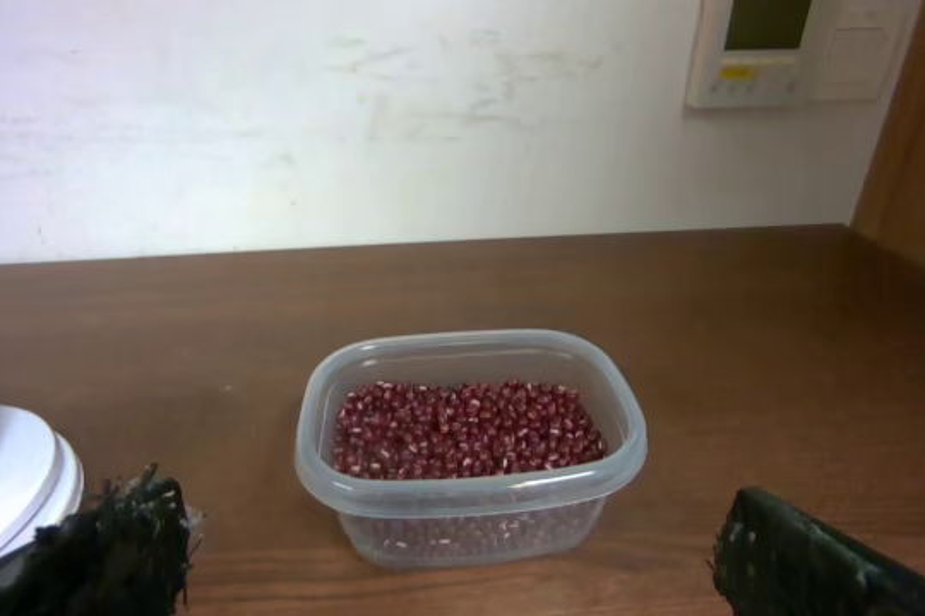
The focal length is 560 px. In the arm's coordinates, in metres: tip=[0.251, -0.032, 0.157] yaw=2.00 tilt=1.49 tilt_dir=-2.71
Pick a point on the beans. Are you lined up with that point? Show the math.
Beans: pixel (466, 428)
Going straight down, the gripper lands: below the picture
Offset right in the picture ≈ -0.001 m
Offset up in the picture ≈ 0.160 m
Picture right, in the arm's axes = (cos(yaw), sin(yaw)) = (cos(2.00), sin(2.00)) = (-0.416, 0.909)
Picture up, in the arm's axes = (-sin(yaw), cos(yaw)) = (-0.909, -0.416)
Move = offset right · picture right + offset up · picture up = -0.001 · (-0.416, 0.909) + 0.160 · (-0.909, -0.416) = (-0.145, -0.067) m
New position = tip + move = (0.251, -0.032) + (-0.145, -0.067) = (0.106, -0.099) m
Length of the move = √((-0.145)² + (-0.067)²) = 0.160 m
Lined up (within 0.02 m)? 0.160 ≥ 0.02, so no
